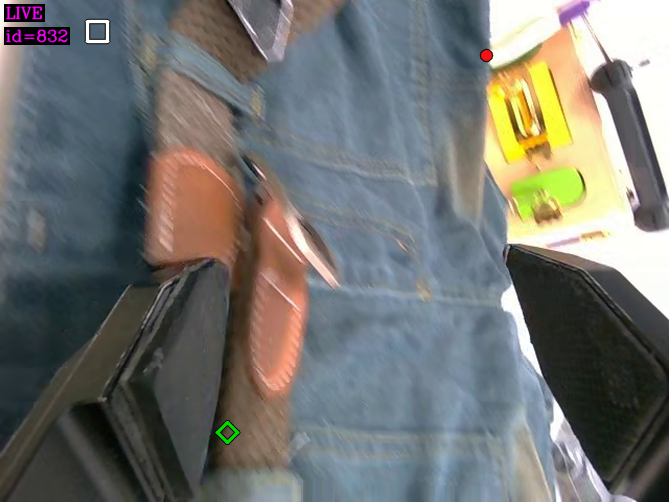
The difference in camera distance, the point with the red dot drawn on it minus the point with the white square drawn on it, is 205 millimetres.
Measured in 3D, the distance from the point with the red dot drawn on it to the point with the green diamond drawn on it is 332 millimetres.
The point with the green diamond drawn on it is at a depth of 103 millimetres.
